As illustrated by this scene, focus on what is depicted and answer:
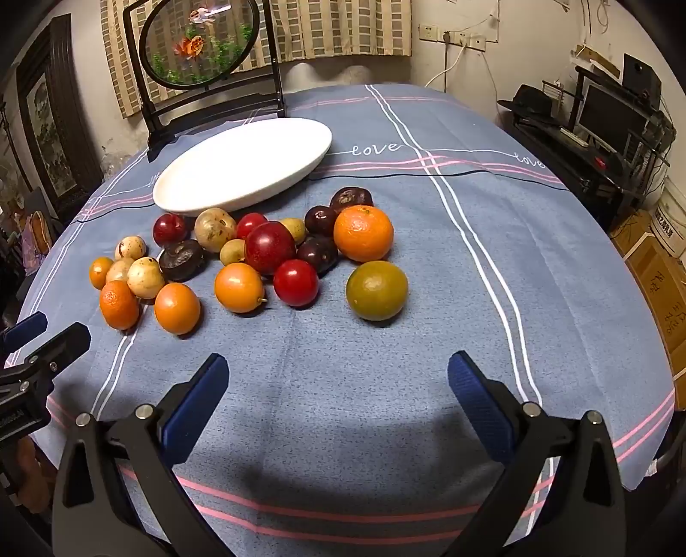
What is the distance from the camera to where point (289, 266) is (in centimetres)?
17.2

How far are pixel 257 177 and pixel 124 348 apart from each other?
24.7 cm

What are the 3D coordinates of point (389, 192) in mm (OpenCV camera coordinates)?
(52, -92, 262)

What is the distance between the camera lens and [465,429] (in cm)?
11.7

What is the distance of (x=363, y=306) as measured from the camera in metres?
0.16

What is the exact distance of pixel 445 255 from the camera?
0.20 meters

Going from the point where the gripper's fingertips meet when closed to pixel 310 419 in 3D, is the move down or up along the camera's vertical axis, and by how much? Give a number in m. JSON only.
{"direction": "down", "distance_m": 0.041}

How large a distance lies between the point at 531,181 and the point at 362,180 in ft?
0.75

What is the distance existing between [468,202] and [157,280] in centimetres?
30.9

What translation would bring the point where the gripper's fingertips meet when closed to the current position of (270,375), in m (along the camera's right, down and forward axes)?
(-0.044, 0.022, 0.021)

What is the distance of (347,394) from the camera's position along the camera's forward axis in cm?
14.1

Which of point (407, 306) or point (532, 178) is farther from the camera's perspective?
point (532, 178)

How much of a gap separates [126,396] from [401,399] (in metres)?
0.20

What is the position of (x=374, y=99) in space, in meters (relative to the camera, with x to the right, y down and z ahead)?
(0.076, -0.398, 0.481)

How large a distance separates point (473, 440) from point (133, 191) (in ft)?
1.90

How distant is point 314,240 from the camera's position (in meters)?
0.20

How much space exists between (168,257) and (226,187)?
0.14 meters

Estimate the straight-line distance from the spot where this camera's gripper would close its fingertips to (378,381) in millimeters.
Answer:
36

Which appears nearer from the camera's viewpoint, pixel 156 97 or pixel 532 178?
pixel 532 178

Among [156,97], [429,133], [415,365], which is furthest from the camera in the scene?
[156,97]

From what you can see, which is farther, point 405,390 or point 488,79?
point 488,79

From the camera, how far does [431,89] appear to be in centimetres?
55.9

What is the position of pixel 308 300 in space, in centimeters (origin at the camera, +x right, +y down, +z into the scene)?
(-2.1, 1.4, 17.5)

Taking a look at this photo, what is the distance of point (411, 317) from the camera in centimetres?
17.2

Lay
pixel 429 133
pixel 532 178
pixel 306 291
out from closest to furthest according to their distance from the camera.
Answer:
pixel 306 291
pixel 532 178
pixel 429 133

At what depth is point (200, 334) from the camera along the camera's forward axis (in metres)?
0.17

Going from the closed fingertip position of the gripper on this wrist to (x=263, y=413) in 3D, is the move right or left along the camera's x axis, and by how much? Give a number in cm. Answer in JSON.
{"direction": "left", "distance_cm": 4.5}
